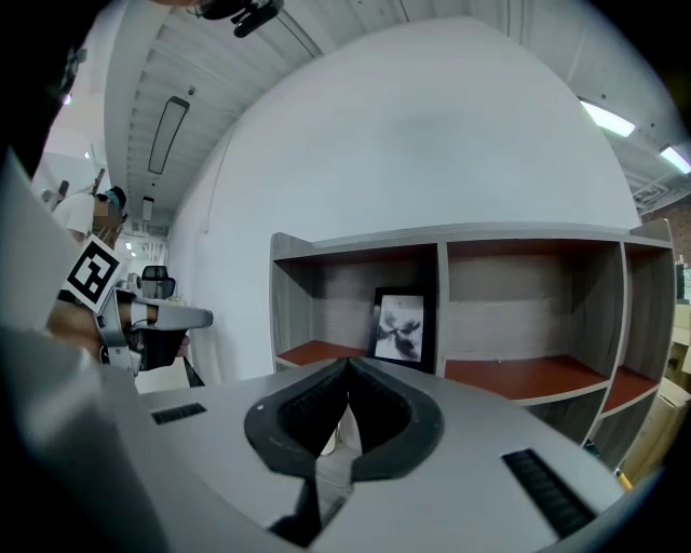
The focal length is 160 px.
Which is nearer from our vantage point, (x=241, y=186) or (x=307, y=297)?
(x=307, y=297)

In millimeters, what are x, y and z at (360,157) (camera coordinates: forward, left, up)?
(394, -36, 332)

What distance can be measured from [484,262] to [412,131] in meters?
0.37

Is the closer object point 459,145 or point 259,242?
point 459,145

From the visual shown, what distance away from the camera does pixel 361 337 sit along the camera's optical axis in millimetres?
366

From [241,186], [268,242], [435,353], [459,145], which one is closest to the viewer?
[435,353]

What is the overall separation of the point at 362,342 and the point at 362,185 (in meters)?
0.39

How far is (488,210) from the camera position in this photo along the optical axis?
25.5cm

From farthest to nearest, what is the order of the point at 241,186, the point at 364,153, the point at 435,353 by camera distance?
the point at 241,186 → the point at 364,153 → the point at 435,353

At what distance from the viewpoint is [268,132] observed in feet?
2.16

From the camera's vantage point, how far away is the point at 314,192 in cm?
45.9

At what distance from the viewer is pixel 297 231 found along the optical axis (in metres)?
0.48

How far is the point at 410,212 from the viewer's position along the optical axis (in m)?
0.33

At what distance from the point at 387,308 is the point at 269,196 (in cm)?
60.0

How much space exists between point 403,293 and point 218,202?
1.23m

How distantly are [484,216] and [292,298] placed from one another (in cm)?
45.0

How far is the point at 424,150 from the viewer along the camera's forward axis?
1.033 ft

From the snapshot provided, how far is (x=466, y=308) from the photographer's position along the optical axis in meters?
0.27

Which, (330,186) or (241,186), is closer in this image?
(330,186)

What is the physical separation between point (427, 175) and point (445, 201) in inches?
3.05

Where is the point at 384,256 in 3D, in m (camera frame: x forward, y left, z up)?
(0.289, -0.068, 0.036)

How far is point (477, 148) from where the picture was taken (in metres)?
0.26

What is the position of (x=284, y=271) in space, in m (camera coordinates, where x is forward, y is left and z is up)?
(0.347, 0.139, 0.010)
